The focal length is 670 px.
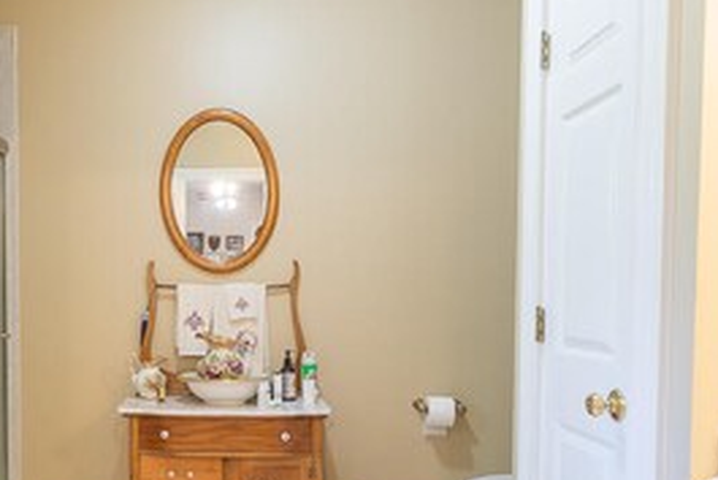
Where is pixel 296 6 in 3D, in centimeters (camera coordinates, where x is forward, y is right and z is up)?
(323, -33, 104)

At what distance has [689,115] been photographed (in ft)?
4.88

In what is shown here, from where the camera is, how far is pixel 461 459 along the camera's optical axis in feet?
10.5

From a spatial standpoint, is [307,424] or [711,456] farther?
[307,424]

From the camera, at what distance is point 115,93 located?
3.05m

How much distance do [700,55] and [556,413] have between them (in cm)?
93

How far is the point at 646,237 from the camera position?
5.08 ft

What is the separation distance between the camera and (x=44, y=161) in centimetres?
298

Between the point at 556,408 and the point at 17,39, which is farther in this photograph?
the point at 17,39

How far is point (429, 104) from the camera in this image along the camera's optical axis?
10.8 ft

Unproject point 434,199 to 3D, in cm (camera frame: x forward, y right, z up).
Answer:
(328, 28, 16)

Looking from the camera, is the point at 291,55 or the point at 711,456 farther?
the point at 291,55

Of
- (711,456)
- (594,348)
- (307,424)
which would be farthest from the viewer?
(307,424)

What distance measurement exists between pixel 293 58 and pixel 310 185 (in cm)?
58

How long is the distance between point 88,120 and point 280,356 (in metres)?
1.43

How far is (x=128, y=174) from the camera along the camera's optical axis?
304 centimetres

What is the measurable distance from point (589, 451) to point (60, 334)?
2254 millimetres

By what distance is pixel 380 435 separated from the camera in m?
3.15

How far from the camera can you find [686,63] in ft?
4.94

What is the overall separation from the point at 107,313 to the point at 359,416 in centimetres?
127

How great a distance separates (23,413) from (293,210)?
1.62 metres

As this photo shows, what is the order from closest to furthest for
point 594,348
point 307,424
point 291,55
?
1. point 594,348
2. point 307,424
3. point 291,55

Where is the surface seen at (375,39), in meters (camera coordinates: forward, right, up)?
(3.28, 0.01, 0.88)
